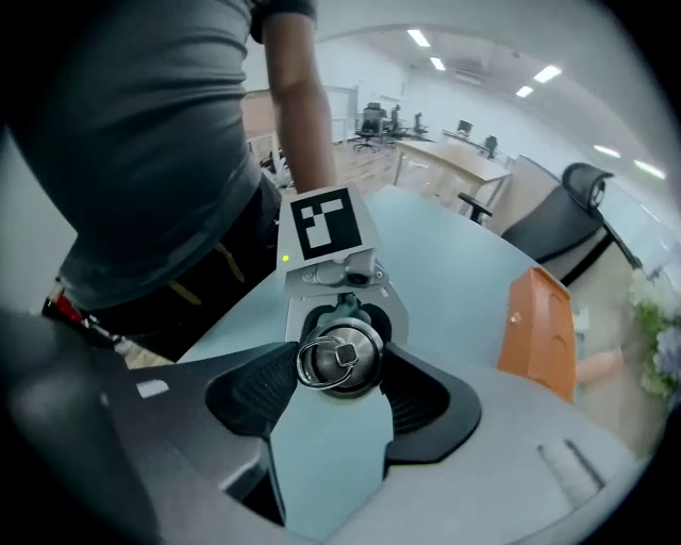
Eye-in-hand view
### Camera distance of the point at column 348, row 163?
272.2 centimeters

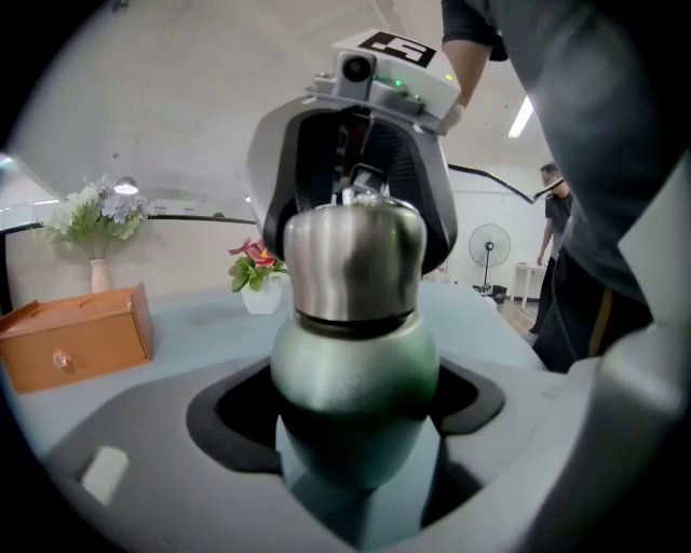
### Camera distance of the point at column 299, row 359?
7.0 centimeters

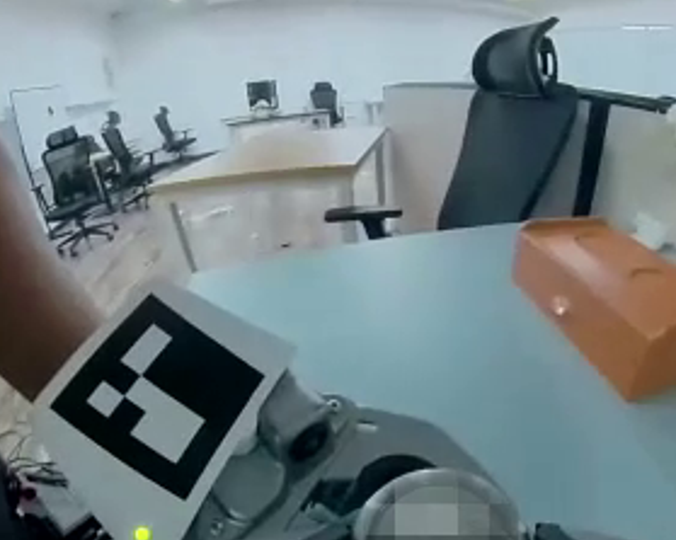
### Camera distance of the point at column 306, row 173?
129.4 centimeters

